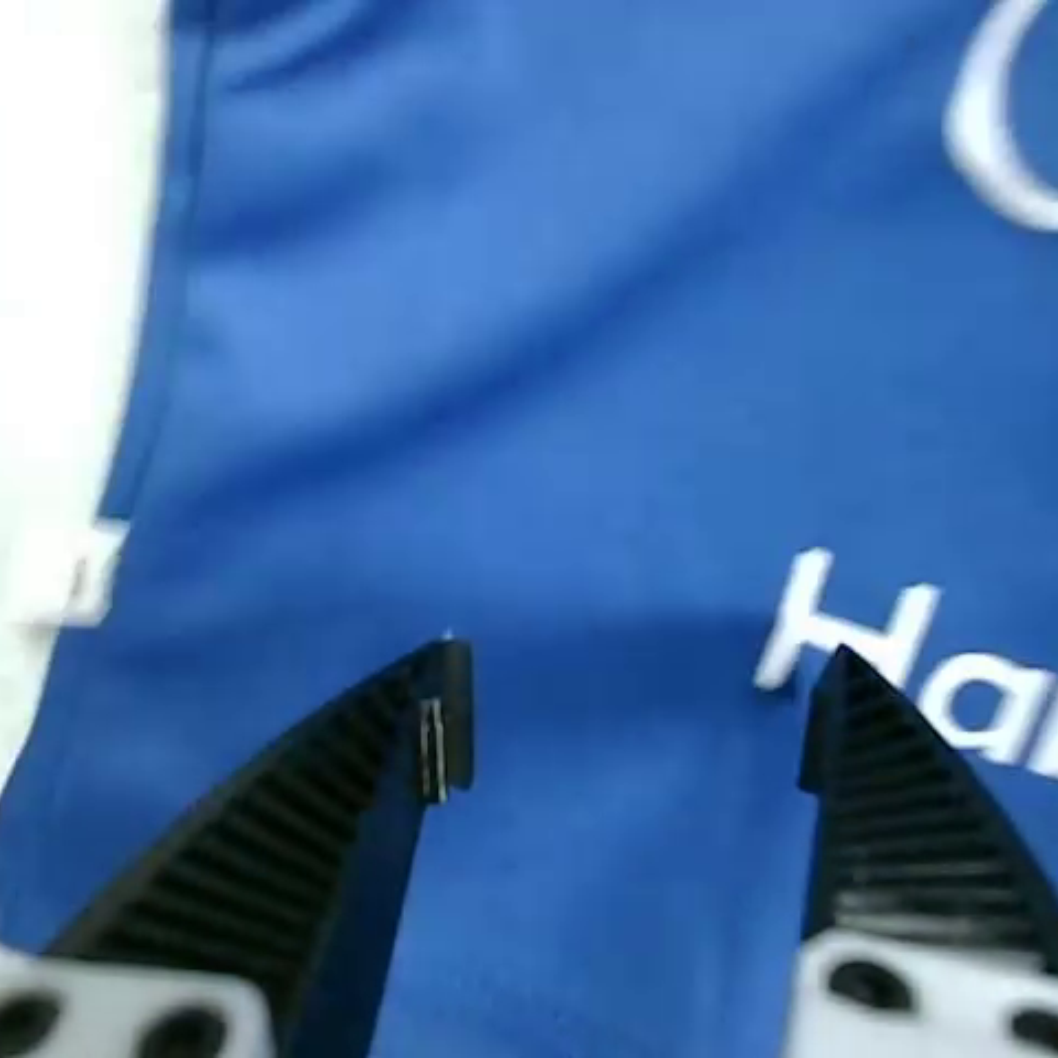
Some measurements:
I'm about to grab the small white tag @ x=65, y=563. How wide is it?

Just about 0.6 in.

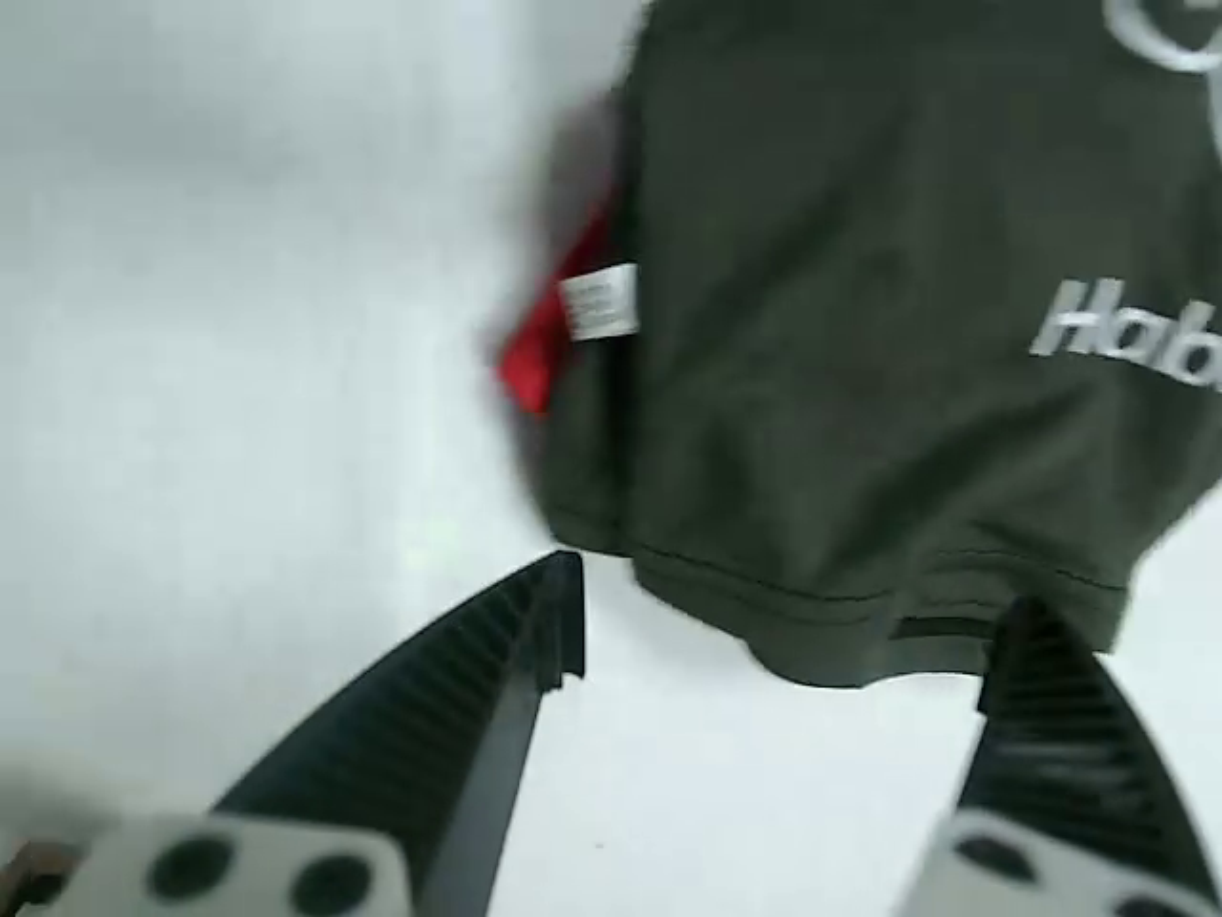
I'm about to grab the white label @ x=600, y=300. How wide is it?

Just about 0.6 in.

